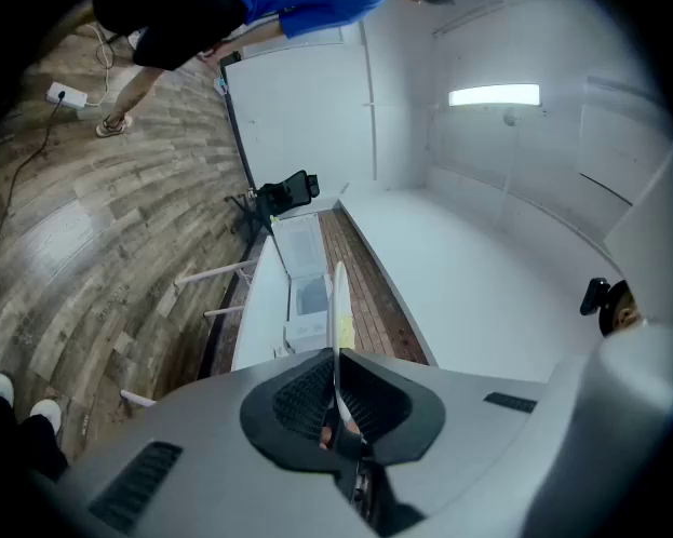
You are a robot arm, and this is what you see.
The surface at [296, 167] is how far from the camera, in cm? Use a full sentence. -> Measured from the camera, the surface at [296, 167] is 229 cm away.
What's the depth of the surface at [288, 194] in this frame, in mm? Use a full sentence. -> The distance between the lens and the surface at [288, 194] is 2051 mm.
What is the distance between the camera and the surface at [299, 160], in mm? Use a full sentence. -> Relative to the camera, the surface at [299, 160] sits at a depth of 2226 mm.
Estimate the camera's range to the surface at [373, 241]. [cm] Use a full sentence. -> The depth of the surface at [373, 241] is 149 cm.
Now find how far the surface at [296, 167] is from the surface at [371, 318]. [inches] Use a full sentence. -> The actual distance between the surface at [371, 318] and the surface at [296, 167] is close to 97 in.
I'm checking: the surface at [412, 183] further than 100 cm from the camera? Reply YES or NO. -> YES.
